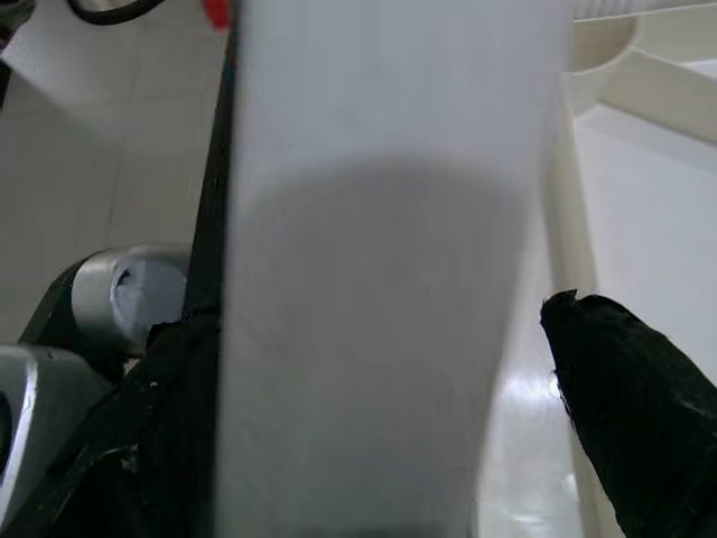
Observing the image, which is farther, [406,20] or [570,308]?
[570,308]

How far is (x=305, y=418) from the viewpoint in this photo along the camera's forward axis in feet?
0.231

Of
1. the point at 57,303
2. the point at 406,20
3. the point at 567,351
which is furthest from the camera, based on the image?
the point at 57,303

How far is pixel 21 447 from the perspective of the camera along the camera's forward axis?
22.3 cm

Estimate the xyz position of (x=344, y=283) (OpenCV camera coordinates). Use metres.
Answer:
(-0.002, 0.003, 0.068)

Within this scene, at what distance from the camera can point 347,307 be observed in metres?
0.069

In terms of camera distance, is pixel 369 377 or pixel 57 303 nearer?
pixel 369 377

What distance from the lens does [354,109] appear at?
0.207 ft

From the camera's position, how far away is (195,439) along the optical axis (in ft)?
0.241

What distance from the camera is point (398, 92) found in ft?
0.203

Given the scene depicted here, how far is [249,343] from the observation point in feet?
0.243

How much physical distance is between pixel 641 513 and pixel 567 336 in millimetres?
31

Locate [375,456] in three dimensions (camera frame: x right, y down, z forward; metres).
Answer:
(0.003, 0.030, 0.070)

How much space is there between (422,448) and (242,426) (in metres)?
0.030

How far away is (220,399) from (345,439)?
0.92 inches

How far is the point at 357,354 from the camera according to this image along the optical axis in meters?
0.069

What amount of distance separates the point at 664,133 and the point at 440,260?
0.199m

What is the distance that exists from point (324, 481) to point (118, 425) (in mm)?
32

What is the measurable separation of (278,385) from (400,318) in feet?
0.073

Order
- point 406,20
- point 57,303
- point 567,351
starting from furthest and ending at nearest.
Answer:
1. point 57,303
2. point 567,351
3. point 406,20

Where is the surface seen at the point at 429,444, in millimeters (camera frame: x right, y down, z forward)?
(11, 28, 71)

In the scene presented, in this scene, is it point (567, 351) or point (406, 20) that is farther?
point (567, 351)

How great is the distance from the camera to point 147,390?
0.068m
